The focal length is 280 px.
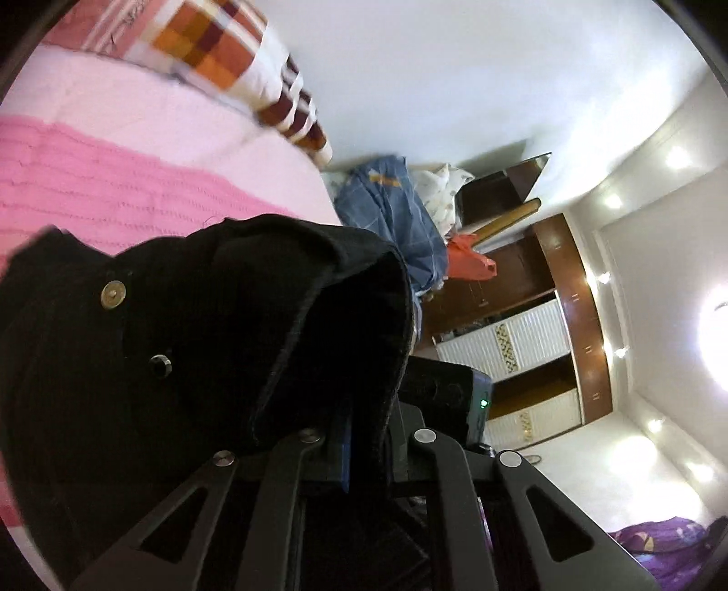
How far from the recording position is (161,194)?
204 mm

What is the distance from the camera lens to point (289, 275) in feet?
0.266

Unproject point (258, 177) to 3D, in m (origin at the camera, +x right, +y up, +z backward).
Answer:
(-0.162, 0.199, -0.374)

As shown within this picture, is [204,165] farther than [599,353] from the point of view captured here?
No

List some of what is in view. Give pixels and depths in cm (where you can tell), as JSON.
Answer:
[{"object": "metal button", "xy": [113, 294]}, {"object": "pink checked bedspread", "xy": [114, 191]}, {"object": "wooden wardrobe", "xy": [560, 328], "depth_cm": 331.5}, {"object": "orange patterned pillow", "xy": [219, 50]}, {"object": "black pants", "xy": [191, 346], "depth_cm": 9.2}]

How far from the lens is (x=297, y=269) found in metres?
0.082

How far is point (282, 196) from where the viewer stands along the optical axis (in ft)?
1.416

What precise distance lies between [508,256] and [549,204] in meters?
1.140

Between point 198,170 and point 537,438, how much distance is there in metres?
4.892

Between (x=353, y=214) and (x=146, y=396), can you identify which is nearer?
(x=146, y=396)

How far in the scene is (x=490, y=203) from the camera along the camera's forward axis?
6.585 ft

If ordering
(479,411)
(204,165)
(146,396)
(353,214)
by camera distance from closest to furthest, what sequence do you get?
(146,396) → (479,411) → (204,165) → (353,214)

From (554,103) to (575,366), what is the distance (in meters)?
3.868

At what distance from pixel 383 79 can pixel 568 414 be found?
4.744 meters

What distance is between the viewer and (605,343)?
307.1cm

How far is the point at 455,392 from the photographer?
0.616 feet

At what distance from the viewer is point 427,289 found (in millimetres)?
894

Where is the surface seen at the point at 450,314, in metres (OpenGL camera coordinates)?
(1.215, -0.094, -3.894)
